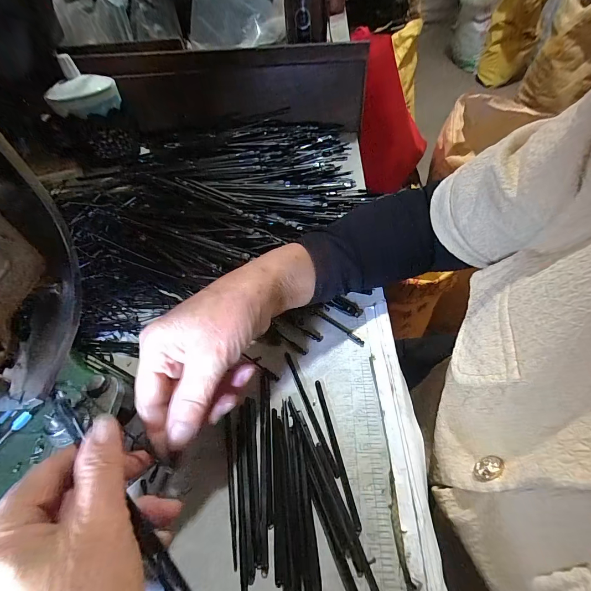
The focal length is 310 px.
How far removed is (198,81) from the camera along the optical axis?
487mm

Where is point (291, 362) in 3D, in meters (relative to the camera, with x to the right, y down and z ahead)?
(-0.003, 0.057, 0.268)

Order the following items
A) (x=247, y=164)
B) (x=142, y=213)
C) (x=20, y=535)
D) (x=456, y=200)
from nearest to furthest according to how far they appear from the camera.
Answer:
(x=20, y=535) < (x=456, y=200) < (x=142, y=213) < (x=247, y=164)

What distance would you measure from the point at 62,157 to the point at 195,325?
0.447 m

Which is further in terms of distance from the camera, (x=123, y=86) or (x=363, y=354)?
(x=123, y=86)

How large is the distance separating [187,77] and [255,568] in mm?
602

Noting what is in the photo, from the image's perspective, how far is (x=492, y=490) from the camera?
0.184m

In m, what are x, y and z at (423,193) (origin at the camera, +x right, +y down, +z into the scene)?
(0.129, -0.103, 0.315)

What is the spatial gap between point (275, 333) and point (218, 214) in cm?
15.6

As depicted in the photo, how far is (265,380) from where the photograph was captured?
0.259 meters

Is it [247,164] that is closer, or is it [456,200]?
[456,200]

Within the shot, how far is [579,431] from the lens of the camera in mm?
157

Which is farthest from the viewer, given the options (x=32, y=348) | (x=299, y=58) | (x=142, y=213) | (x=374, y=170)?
(x=374, y=170)

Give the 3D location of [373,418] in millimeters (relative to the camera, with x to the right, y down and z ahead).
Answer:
(60, 93, 238)

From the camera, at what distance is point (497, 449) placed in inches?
7.74

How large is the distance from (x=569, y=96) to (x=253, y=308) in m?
2.520

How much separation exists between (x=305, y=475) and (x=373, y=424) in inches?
2.41

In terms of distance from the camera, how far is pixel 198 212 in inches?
14.05

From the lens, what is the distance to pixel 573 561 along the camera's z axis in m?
0.152

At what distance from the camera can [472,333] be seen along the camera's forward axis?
22.1 cm

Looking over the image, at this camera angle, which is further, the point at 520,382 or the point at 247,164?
the point at 247,164

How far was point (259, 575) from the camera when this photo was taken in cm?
18.5

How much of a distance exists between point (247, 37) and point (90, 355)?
1.834ft
